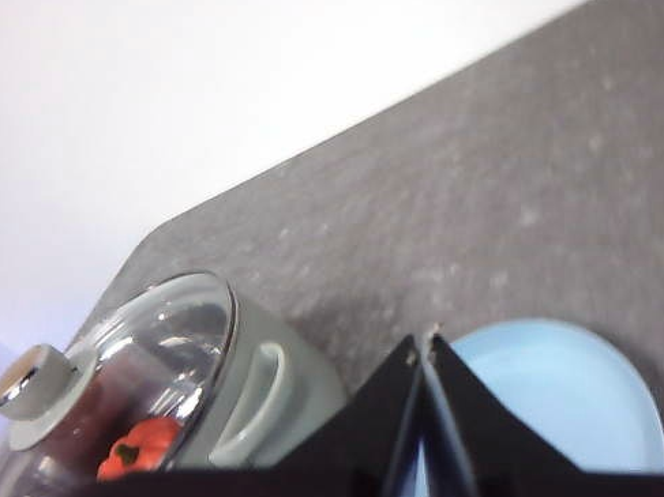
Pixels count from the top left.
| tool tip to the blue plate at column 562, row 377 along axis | 0.20 m |
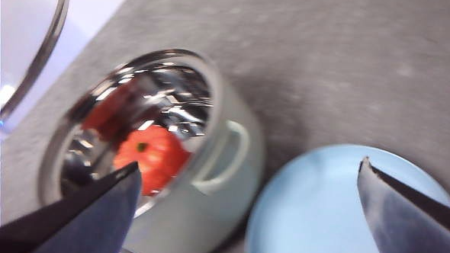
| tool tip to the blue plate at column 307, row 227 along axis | 0.18 m |
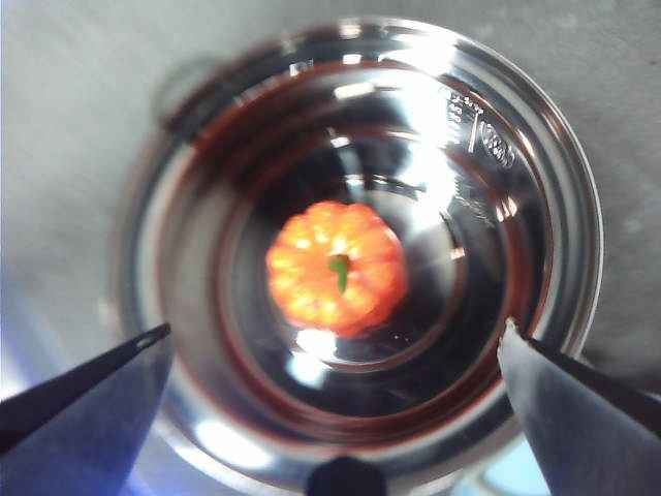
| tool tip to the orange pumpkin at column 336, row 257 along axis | 0.11 m |
